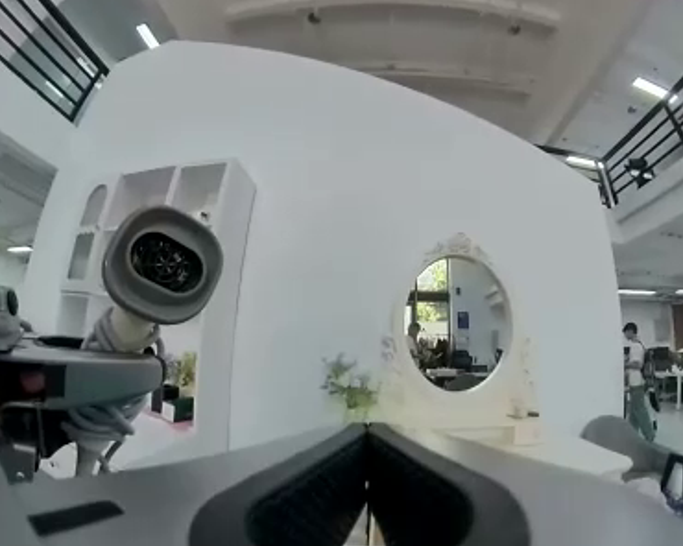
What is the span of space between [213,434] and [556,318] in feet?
4.93

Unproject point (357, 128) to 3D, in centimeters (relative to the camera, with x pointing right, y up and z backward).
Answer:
(7.3, 75.5, -136.3)

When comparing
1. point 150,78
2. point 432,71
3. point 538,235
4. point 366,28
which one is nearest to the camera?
point 538,235

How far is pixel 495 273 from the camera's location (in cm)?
104.9

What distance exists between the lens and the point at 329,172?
130.7 cm

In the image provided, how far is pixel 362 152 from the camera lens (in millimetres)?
1313

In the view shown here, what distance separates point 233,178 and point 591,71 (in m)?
4.96

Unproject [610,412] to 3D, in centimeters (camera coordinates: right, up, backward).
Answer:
(119.2, -62.3, -84.1)

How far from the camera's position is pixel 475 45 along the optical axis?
3.54 meters

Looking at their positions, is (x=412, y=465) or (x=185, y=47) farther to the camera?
(x=185, y=47)

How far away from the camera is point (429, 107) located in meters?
1.36

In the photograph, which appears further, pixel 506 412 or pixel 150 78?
pixel 150 78

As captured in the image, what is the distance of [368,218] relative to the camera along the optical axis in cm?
121.2

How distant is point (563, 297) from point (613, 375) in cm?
45.6

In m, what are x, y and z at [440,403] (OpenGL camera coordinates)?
(0.371, -0.497, -0.959)

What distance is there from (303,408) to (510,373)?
84.0 cm

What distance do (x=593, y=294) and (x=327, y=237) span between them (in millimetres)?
1259

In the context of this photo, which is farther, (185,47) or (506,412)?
(185,47)

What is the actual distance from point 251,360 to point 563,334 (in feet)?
4.42

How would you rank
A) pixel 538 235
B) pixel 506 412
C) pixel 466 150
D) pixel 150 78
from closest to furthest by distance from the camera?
pixel 506 412 → pixel 538 235 → pixel 466 150 → pixel 150 78

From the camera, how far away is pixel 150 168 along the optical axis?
1192 mm

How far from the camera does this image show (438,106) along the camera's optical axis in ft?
4.45

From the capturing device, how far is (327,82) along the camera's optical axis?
1495 millimetres
